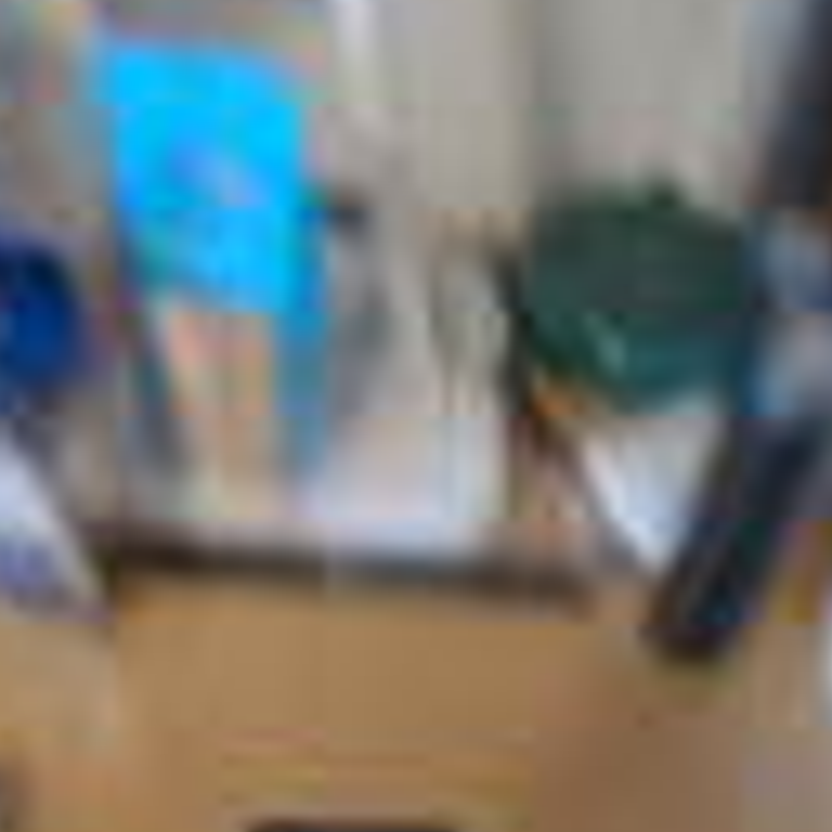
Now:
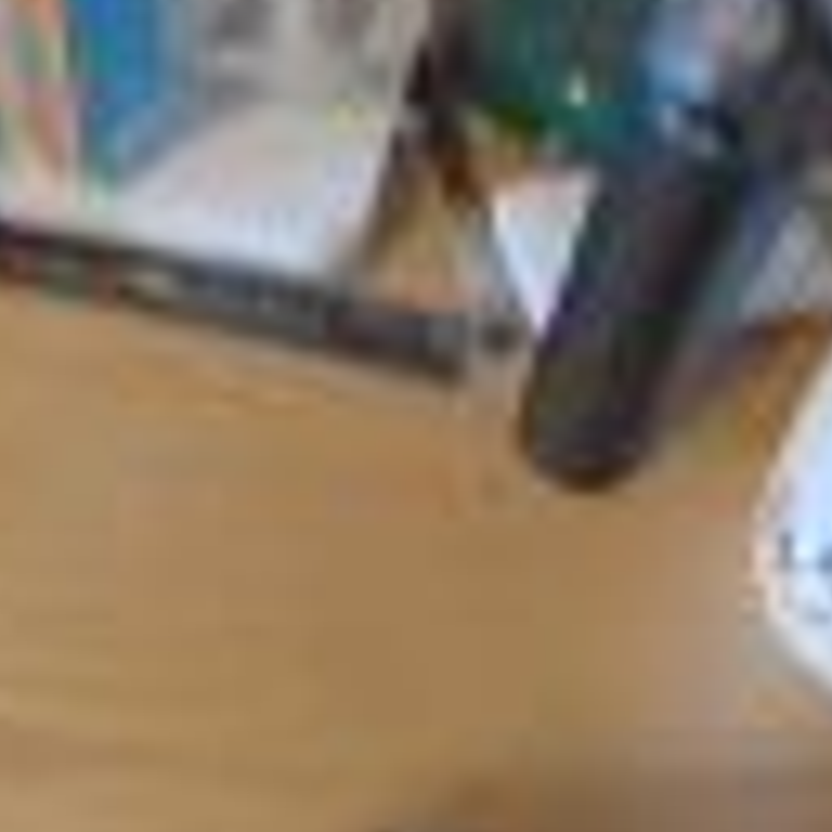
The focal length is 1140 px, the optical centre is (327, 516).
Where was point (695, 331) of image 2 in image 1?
[778, 544]
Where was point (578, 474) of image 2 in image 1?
[694, 656]
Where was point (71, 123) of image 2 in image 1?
[271, 457]
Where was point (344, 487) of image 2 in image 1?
[531, 708]
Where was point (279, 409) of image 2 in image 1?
[464, 657]
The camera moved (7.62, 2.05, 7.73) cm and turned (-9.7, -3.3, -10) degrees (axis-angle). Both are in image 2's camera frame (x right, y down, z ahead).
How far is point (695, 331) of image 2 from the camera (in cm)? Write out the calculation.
In image 1: (778, 544)
Lens distortion: too large to triangulate
Estimated depth ≈ 23.4 cm
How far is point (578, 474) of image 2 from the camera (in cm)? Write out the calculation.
In image 1: (694, 656)
Lens distortion: too large to triangulate
Estimated depth ≈ 28.5 cm
